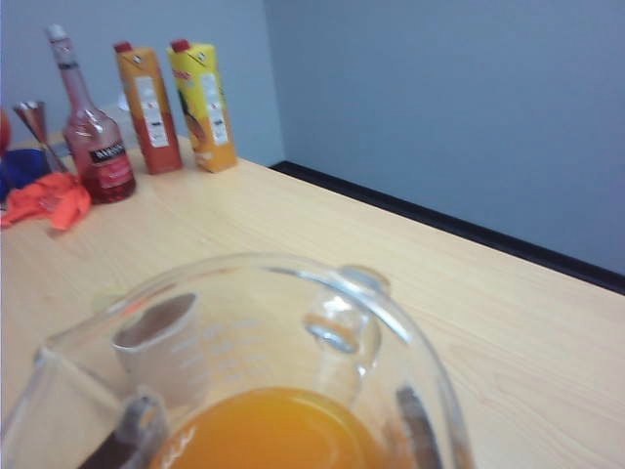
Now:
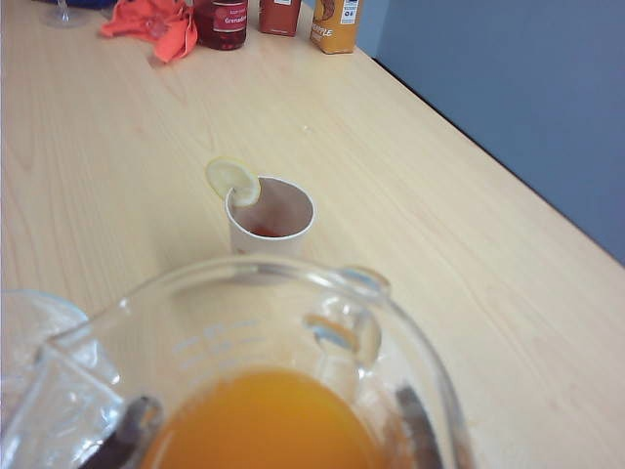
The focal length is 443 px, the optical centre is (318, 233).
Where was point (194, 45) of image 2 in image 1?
[89, 206]
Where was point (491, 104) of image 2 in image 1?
[394, 162]
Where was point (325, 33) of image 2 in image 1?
[207, 157]
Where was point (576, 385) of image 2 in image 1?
[498, 376]
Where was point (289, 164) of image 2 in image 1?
[195, 277]
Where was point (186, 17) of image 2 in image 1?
[75, 185]
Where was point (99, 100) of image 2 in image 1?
[4, 285]
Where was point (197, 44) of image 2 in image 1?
[92, 204]
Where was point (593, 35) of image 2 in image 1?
[447, 80]
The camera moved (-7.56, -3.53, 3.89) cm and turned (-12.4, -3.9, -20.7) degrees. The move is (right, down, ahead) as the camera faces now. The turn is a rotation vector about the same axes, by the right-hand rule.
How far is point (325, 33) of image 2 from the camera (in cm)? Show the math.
Same point in image 1: (207, 157)
Lens distortion: small
Without the rotation = (207, 157) rotated by (12.4, 3.9, 20.7) degrees = (285, 25)
Disparity in x = 285 - 325 = -40 px
Pixels from centre = 285 - 318 = -33 px
Depth = (focal length * move right - pixels from centre * move ahead) / disparity = (443 * (-7.56) - (-33) * 3.89) / (-40) = (-3349.08 - (-128.37)) / (-40) = -3220.71 / (-40) = 80.5 cm
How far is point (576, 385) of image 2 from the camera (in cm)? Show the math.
Same point in image 1: (498, 376)
Lens distortion: small
Without the rotation = (498, 376) rotated by (12.4, 3.9, 20.7) degrees = (478, 337)
Disparity in x = 478 - 576 = -98 px
Pixels from centre = 478 - 318 = 160 px
Depth = (focal length * move right - pixels from centre * move ahead) / disparity = (443 * (-7.56) - 160 * 3.89) / (-98) = (-3349.08 - 622.4) / (-98) = -3971.48 / (-98) = 40.5 cm
